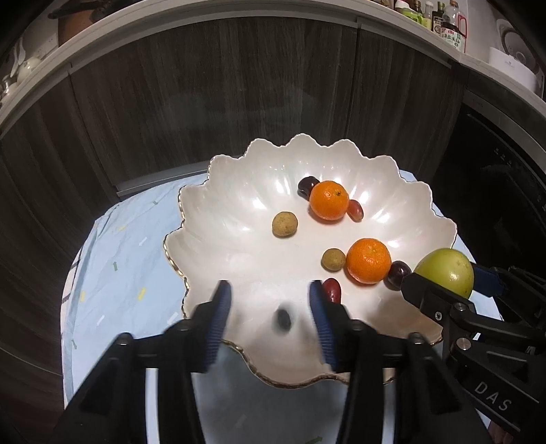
Of the point at (142, 330) and the point at (408, 150), the one in front from the camera's view is the point at (142, 330).
The direct distance between the point at (234, 335) and the point at (408, 150) works out to sixty-eight centimetres.
From where the picture was taken, the point at (401, 223) is about twenty-three centimetres away.
Measured point to point, the point at (304, 91) and the point at (391, 361) are forty-five centimetres apart.
The z-distance from the camera to the point at (234, 335) is thirteen centimetres.
Looking at the point at (324, 108) and the point at (391, 361), what sits nearer the lens is the point at (391, 361).
The point at (304, 91) has a depth from the camera of thirty-eight centimetres.
Measured in 3D, the distance from the point at (324, 108) to the point at (142, 330) is fifty centimetres.
